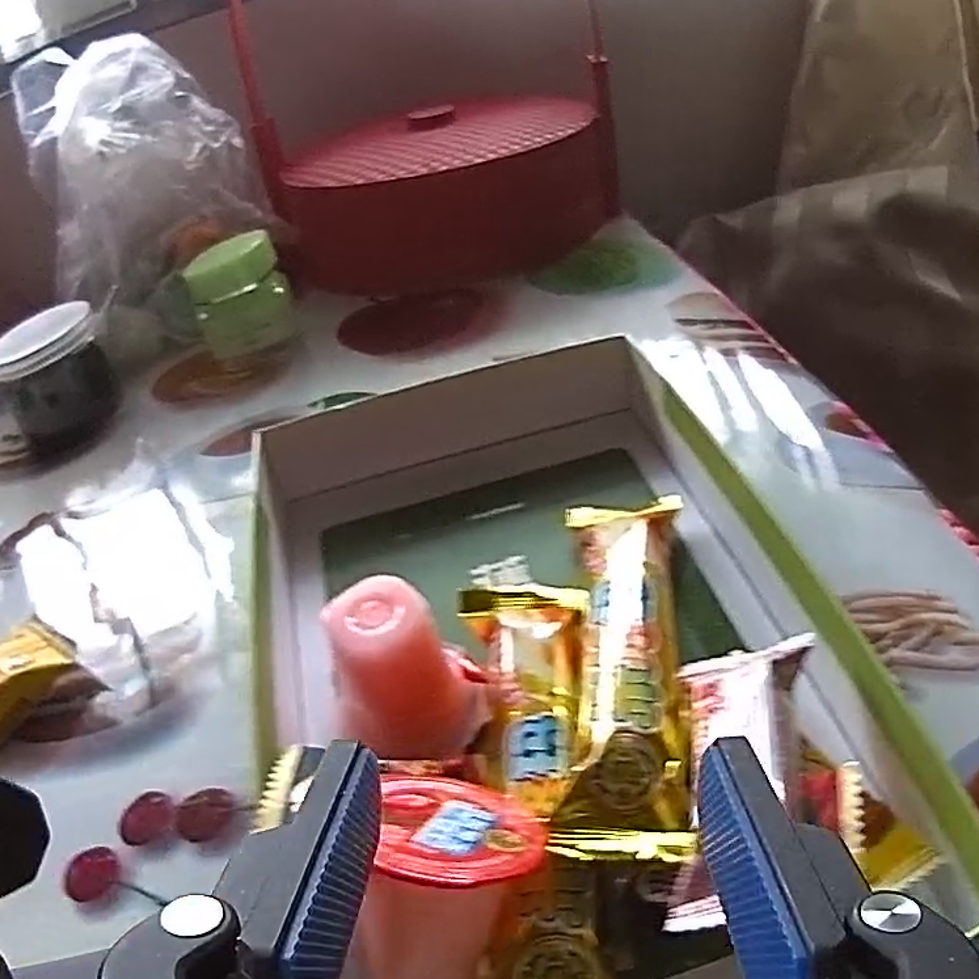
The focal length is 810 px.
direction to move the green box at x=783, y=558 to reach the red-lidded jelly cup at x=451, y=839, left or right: left
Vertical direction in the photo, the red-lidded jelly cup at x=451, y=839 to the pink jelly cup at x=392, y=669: up.
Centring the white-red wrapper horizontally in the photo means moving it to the left.
